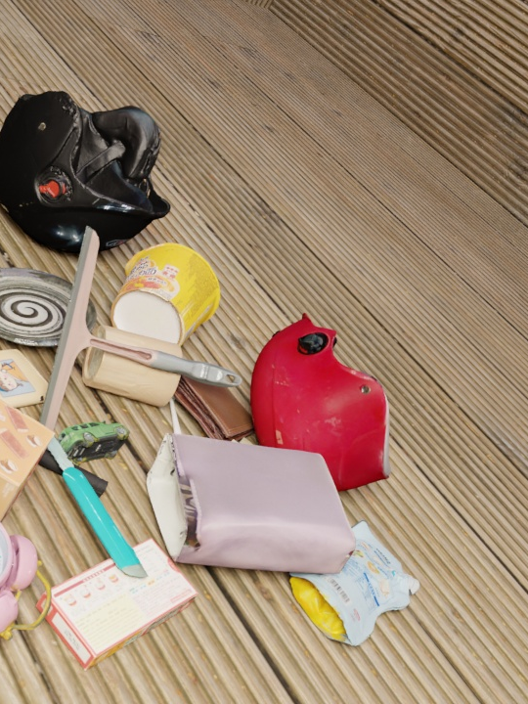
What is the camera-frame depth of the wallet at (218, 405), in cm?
118.1
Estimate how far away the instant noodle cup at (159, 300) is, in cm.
123.7
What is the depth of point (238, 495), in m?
0.936
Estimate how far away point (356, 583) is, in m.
1.025
